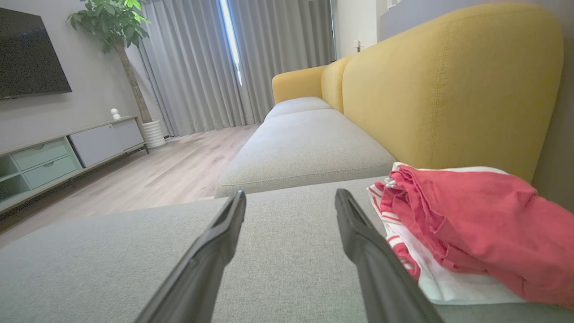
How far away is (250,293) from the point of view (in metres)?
0.23

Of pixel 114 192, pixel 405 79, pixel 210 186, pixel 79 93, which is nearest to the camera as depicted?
pixel 405 79

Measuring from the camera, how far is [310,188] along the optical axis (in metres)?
0.46

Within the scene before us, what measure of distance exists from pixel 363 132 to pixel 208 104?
132.42 inches

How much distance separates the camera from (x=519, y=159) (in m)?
0.52

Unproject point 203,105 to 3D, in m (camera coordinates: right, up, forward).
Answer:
(-1.379, 1.226, 3.651)

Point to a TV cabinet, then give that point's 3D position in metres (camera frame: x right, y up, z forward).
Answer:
(54,157), at (-1.907, 0.184, 1.736)

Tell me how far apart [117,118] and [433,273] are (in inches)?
133.50

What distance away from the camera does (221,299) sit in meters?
0.23

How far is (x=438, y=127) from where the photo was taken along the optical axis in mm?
513

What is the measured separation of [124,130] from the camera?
8.141ft

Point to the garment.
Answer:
(470, 224)

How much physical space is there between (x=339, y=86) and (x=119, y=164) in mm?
2570

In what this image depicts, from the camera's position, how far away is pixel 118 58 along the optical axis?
112.97 inches

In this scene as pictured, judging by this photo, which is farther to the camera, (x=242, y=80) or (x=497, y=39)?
(x=242, y=80)

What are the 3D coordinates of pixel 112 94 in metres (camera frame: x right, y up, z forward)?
(-2.196, 1.075, 2.721)

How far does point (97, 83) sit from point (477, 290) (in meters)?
3.58

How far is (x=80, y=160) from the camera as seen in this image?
1951mm

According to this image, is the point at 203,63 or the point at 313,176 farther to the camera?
the point at 203,63

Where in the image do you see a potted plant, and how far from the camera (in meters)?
(121, 27), 2.544 meters
